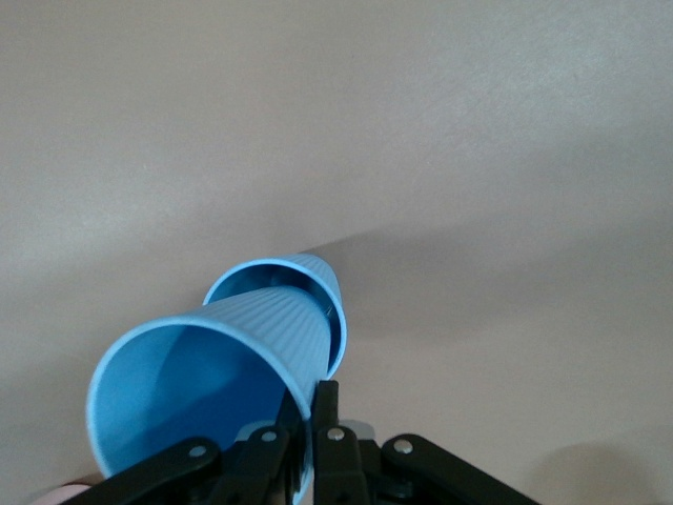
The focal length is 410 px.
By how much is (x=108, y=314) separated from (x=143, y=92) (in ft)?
0.617

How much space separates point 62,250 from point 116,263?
4.9 centimetres

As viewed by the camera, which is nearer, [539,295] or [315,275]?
[315,275]

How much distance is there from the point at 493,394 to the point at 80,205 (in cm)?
37.7

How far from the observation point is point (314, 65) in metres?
0.302

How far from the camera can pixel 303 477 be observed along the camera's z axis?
0.132 metres

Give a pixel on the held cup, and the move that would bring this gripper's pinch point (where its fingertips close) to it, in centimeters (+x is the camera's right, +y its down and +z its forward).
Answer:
[211, 380], offset (-5.2, 0.2, 3.6)

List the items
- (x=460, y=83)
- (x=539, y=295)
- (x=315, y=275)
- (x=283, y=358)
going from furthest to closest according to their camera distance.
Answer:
(x=539, y=295) → (x=460, y=83) → (x=315, y=275) → (x=283, y=358)

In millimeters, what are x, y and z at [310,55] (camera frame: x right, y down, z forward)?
(-21, -148, 301)

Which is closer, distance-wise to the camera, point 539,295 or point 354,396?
point 539,295

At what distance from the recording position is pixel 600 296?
311 mm

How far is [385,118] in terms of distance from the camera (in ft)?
0.998

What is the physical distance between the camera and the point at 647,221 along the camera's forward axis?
11.76 inches

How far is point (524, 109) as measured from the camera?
294 millimetres

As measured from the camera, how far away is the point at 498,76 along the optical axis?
0.958 feet

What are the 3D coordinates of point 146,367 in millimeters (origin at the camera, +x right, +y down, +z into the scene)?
(-77, 46, 162)

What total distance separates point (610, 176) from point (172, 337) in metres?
0.311

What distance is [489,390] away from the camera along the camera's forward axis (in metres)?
0.333
